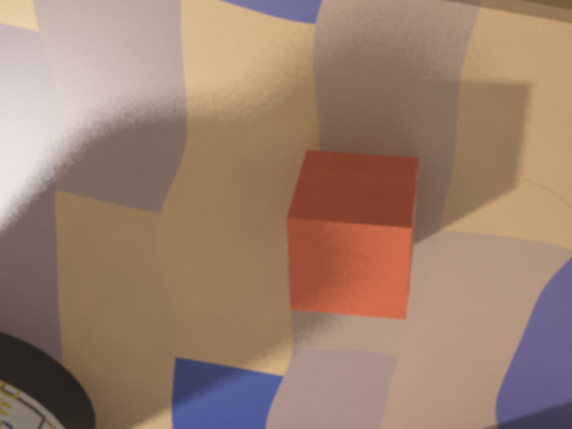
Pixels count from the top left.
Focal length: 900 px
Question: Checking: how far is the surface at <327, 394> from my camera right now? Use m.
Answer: Roughly 0.251 m.

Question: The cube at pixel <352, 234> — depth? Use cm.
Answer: Roughly 18.2 cm.

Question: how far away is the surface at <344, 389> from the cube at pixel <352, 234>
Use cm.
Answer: Roughly 8.0 cm.

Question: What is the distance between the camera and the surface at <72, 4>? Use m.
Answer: Roughly 0.190 m.

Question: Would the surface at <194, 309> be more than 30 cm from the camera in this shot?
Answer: No.

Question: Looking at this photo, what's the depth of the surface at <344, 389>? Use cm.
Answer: Roughly 24.9 cm.

